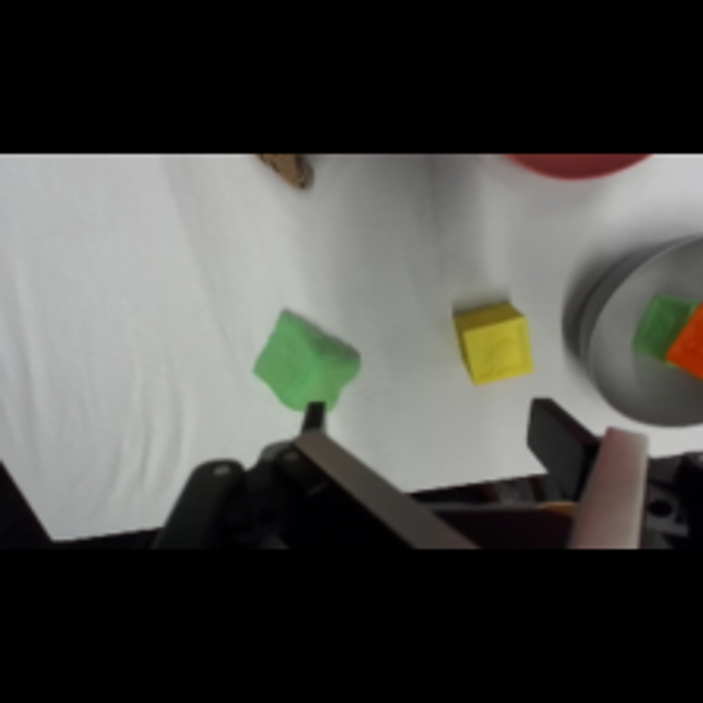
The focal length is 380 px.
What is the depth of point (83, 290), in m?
0.400
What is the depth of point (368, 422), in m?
0.441
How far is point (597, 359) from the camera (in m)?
0.385
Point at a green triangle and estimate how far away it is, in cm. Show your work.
Pixel: (305, 362)
Opposite edges: (268, 345), (340, 389)
Apparent span = sqrt((340 - 268)^2 + (389 - 345)^2) = 84 px
Actual span ≈ 8.8 cm
Distance = focal length * actual span / apparent span = 380 * 8.8 / 84 = 39.8 cm
